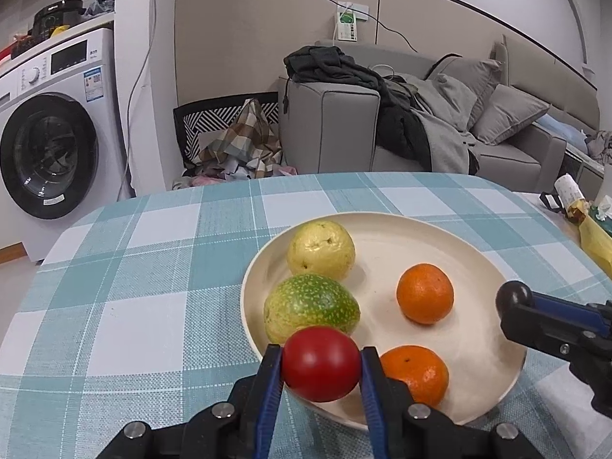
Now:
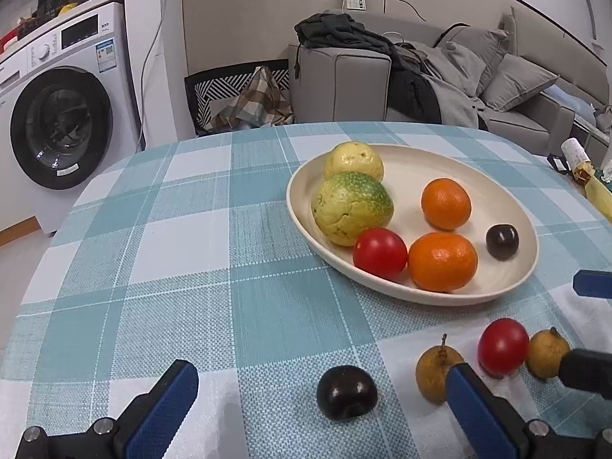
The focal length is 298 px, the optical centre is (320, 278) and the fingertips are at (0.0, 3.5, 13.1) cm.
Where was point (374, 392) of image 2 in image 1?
out of view
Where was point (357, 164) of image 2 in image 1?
[322, 253]
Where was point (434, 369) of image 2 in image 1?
out of view
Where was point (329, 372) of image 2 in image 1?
out of view
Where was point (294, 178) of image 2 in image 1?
[254, 262]
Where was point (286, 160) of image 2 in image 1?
[255, 227]
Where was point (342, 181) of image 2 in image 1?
[294, 292]
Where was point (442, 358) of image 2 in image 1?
out of view
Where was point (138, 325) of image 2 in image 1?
[95, 425]
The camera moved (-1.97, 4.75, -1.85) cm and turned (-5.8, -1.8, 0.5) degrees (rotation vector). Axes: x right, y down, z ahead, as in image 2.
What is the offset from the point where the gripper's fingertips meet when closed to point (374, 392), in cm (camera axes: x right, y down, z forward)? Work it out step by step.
Match in image 1: out of view, so can't triangulate
Estimated depth ~ 11.8 cm
Right of the camera ~ 2.3 cm
Down from the camera ~ 4.8 cm
Offset = (right, down, depth) - fingertips = (2.3, 4.8, 11.8) - (0.0, 3.5, 13.1) = (2.3, 1.3, -1.3) cm
Is that point where the fingertips would close? maybe
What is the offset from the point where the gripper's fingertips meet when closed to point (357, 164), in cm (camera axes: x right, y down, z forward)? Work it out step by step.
Match in image 1: (322, 253)
Lens distortion: too large to triangulate
Estimated depth ~ 20.3 cm
Right of the camera ~ 2.6 cm
Down from the camera ~ -8.2 cm
Offset = (right, down, depth) - fingertips = (2.6, -8.2, 20.3) - (0.0, 3.5, 13.1) = (2.6, -11.7, 7.2) cm
Is that point where the fingertips would close? no
